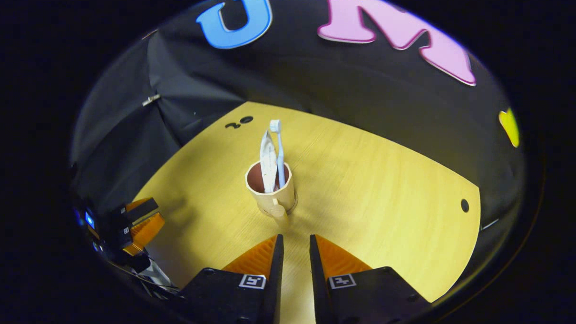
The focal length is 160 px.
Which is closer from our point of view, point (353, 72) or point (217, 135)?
point (353, 72)

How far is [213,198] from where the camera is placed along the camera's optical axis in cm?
34.2

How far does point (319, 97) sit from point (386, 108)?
200 mm

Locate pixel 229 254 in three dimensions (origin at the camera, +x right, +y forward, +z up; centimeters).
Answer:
(-12.2, 24.1, -21.1)

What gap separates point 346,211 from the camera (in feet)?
0.930

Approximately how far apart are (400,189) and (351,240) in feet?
0.615

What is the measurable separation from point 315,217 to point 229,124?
0.497 m

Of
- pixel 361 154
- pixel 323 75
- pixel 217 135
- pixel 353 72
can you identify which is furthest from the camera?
pixel 217 135

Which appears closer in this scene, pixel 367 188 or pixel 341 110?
pixel 367 188

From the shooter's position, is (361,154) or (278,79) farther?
(278,79)

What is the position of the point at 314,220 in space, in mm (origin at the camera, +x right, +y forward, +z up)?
(52, 281, -132)

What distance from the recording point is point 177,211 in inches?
12.54

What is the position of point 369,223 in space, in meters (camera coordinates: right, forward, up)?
(0.165, 0.255, -0.141)

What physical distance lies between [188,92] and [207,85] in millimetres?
126

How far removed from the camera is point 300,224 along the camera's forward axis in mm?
278

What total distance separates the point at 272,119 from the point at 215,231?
45.3cm

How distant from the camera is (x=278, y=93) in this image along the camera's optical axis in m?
0.505

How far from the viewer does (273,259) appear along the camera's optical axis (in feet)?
0.302

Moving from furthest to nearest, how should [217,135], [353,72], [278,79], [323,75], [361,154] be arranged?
1. [217,135]
2. [278,79]
3. [361,154]
4. [323,75]
5. [353,72]

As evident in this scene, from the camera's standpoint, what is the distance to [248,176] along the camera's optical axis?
9.75 inches

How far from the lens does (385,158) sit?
1.189ft

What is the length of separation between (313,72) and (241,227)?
455 mm

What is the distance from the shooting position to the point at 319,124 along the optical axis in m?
0.488
